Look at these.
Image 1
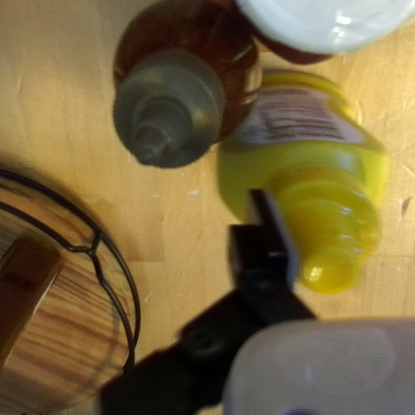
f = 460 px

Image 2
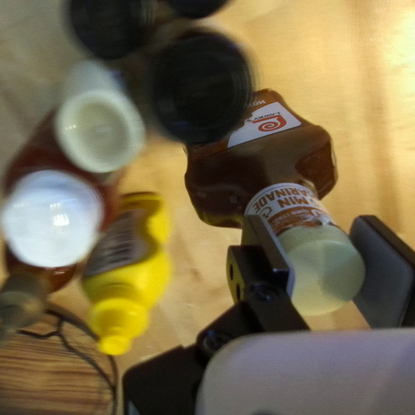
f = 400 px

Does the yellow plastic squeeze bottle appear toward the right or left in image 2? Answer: left
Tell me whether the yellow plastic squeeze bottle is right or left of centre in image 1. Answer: right
